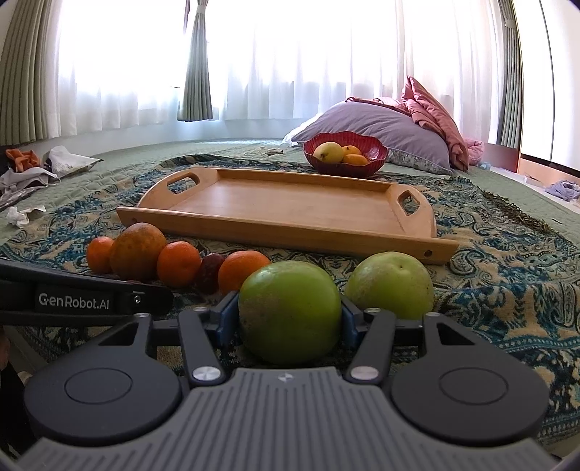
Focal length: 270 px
What's the distance from my viewpoint to the point at 221,213?

about 329 mm

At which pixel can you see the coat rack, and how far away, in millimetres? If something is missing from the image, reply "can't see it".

can't see it

Find the purple pillow and give the pixel. If something is missing from the image, reply "can't see it".

381,126

What's the depth to the tray at 290,202? If something is missing from the image, reply "can't see it".

about 373 mm

Which is closer to the camera if you compare the point at 463,45 and the point at 220,330?

the point at 220,330

Where in the image do you see a red bowl, and how far from the camera (in millimetres)? If something is missing from the image, reply "can't see it".

347,170, 599 mm

